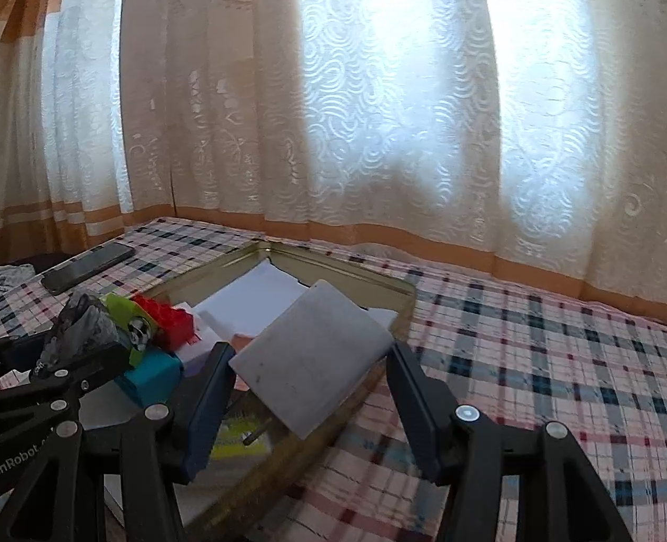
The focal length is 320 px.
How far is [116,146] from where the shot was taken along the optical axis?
535 mm

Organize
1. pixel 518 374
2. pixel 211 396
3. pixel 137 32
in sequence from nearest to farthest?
pixel 211 396 → pixel 518 374 → pixel 137 32

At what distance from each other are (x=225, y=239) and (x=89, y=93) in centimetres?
52.6

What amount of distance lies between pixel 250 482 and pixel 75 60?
88.1cm

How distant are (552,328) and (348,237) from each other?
1.031 ft

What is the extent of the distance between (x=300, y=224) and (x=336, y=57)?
0.846 feet

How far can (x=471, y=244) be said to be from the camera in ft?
1.353

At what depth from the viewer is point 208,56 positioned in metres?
0.416

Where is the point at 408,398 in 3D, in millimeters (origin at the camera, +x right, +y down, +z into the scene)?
(23, 38, 90)

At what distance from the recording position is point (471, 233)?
0.406 meters

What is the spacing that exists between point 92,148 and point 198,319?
0.636 m

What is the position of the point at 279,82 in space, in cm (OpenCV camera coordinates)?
(-7.1, -26.3, 39.3)

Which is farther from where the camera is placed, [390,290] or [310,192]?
[310,192]

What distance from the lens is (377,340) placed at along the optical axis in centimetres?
10.8

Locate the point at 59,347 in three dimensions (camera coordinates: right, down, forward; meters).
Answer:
(-0.142, 0.042, 0.120)

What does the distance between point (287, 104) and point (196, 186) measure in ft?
0.852

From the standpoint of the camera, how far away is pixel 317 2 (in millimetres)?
319

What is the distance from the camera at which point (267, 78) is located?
397 mm

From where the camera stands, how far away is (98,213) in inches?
24.93

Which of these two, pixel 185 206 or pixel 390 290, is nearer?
pixel 390 290

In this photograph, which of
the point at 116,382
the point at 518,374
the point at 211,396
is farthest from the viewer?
the point at 518,374

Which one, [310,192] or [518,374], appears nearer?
[518,374]

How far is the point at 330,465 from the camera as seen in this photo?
178 millimetres
